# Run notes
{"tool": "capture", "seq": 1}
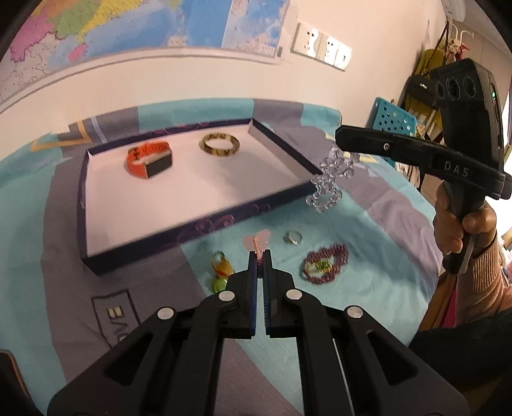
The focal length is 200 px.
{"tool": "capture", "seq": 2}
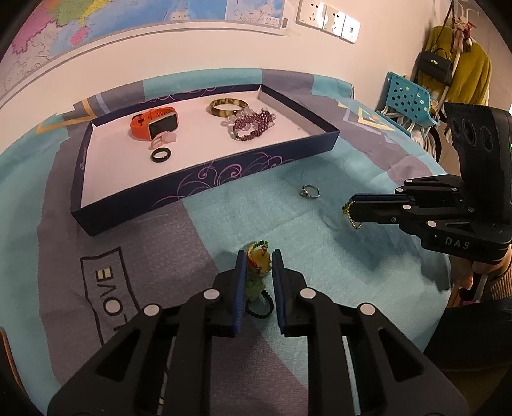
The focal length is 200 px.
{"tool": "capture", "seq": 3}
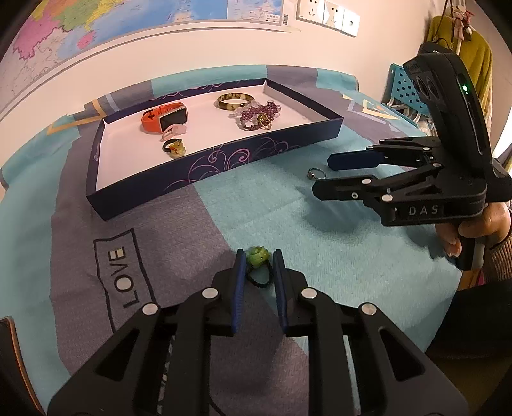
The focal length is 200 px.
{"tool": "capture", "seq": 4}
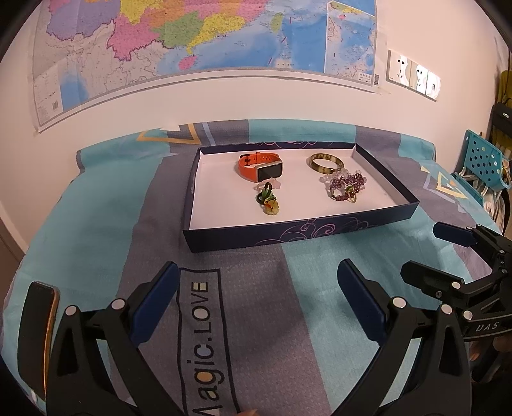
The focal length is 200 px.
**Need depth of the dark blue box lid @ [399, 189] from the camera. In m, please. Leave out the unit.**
0.243

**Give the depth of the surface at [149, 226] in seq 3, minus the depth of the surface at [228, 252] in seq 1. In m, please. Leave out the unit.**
-0.046

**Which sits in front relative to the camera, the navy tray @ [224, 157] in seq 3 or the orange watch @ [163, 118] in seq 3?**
navy tray

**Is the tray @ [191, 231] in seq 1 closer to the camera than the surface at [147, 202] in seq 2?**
No

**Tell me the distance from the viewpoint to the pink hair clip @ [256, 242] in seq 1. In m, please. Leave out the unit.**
0.136

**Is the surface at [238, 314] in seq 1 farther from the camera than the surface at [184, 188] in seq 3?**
No

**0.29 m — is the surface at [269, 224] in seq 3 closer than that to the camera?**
Yes

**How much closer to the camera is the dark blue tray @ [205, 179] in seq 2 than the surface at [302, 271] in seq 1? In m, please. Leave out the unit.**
0.026

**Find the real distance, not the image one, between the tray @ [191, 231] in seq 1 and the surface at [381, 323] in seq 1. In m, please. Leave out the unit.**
0.220

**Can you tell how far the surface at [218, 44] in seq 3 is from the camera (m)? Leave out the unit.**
0.295

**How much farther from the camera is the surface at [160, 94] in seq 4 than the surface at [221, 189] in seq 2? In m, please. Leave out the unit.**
0.143

